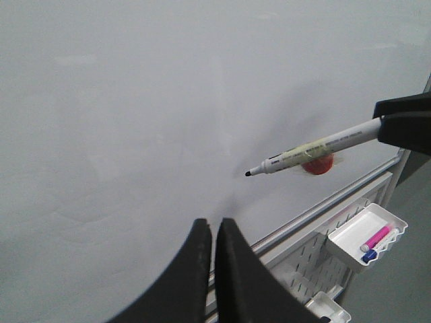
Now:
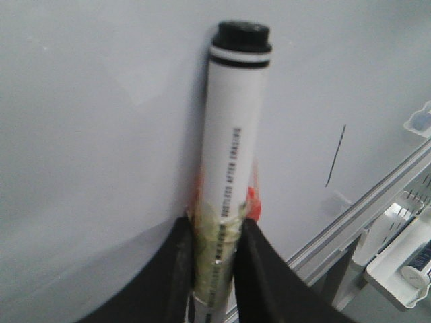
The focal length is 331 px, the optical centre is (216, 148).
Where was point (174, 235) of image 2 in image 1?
on the gripper
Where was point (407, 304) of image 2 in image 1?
out of view
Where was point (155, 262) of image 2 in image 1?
on the gripper
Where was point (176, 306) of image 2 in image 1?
on the gripper
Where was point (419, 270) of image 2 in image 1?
out of view
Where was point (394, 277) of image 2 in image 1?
out of view
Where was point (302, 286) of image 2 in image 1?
on the gripper
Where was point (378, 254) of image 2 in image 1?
out of view
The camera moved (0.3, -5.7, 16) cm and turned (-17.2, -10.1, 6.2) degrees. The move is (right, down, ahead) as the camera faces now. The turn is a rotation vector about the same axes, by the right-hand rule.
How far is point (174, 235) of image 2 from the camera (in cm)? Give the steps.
Match in image 1: it moves with the camera, so can't triangulate
Depth by eye: about 9.8 cm
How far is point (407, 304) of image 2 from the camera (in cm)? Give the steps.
Match in image 1: out of view, so can't triangulate
Depth by eye: about 58.5 cm
